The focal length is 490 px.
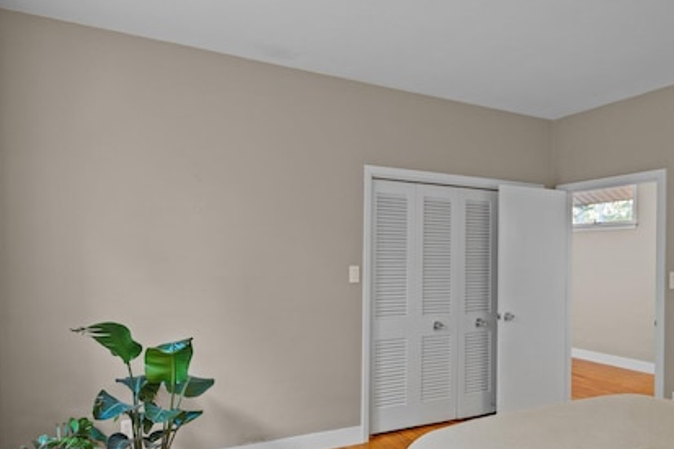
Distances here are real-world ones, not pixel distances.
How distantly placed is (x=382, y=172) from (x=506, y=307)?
155cm

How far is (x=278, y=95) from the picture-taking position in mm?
3275

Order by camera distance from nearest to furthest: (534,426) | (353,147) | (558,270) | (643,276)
(534,426) → (353,147) → (558,270) → (643,276)

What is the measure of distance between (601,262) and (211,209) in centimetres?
541

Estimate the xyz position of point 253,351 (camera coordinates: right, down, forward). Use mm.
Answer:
(-537, 821, 3067)

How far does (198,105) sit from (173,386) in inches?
65.4

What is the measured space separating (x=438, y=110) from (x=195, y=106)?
1.89 meters

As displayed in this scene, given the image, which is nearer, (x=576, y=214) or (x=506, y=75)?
(x=506, y=75)

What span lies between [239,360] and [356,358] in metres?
0.87

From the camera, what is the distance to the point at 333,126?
3.46 metres

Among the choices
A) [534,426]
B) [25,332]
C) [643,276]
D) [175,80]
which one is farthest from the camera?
[643,276]

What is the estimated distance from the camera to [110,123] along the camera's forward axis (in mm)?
2788

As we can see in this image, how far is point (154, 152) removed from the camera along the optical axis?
9.45ft

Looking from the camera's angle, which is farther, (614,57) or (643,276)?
(643,276)

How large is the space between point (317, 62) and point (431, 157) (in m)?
1.17

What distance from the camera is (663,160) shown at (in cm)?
356

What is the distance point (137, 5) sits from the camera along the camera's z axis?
2.58 m

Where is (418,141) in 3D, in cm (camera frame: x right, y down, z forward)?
(62, -63, 380)

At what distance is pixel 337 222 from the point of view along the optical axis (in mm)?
3408

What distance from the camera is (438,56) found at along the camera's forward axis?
3.16m

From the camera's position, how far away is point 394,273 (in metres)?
3.67

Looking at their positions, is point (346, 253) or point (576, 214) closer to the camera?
point (346, 253)

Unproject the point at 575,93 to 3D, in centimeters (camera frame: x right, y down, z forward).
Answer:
(181, -98, 380)
